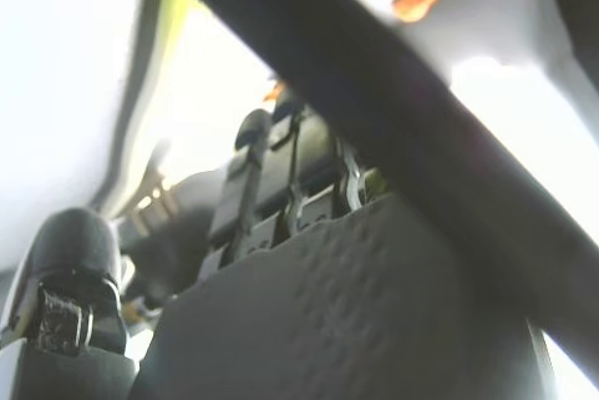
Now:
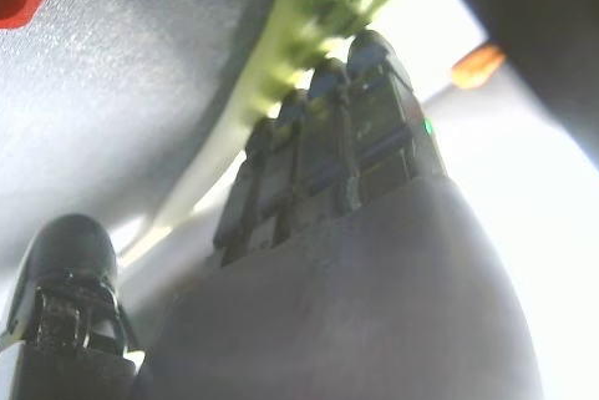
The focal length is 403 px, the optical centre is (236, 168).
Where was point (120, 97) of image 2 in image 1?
[39, 28]
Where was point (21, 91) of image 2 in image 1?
out of view
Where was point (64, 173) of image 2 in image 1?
[4, 109]
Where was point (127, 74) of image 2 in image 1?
[40, 2]
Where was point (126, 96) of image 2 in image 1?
[45, 27]
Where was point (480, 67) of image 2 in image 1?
out of view
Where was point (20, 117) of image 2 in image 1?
out of view
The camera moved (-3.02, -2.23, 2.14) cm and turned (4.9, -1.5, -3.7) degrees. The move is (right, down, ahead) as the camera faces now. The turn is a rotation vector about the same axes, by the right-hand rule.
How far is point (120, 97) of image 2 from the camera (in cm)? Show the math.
Same point in image 1: (39, 28)
Lens distortion: small
With the camera's turn undone = (39, 28) rotated by (-4.9, 1.5, 3.7) degrees = (65, 56)
Shift in x = 65 − 120 = -55 px
Pixels from centre = 65 − 236 = -171 px
Depth = (focal length × move right − pixels from centre × move ahead) ÷ shift = (403 × (-3.02) − (-171) × 2.14) ÷ (-55) = (-1217.06 − (-365.94)) ÷ (-55) = -851.12 ÷ (-55) = 15.5 cm
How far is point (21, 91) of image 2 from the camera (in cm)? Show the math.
Same point in image 1: out of view, so can't triangulate
Depth ≈ 12.8 cm
